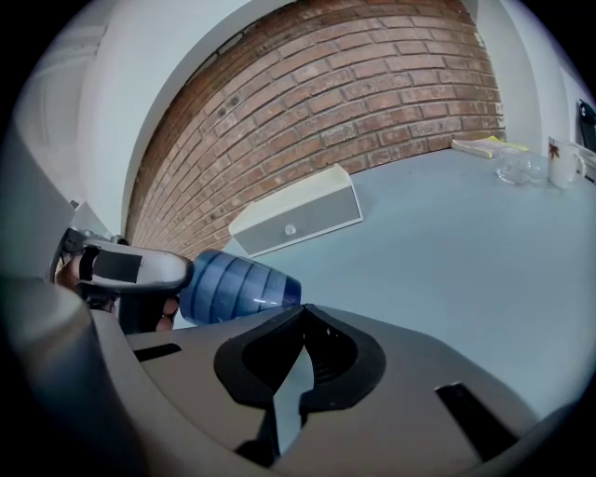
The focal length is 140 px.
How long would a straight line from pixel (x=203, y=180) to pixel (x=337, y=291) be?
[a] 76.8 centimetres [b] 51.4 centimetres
a
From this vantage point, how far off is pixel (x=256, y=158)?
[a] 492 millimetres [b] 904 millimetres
a
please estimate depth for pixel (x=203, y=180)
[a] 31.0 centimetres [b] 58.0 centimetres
b
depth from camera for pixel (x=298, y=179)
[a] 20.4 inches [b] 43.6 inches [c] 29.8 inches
a
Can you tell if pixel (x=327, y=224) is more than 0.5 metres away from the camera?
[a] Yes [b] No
b
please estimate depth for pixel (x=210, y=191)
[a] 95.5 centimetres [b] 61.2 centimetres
b
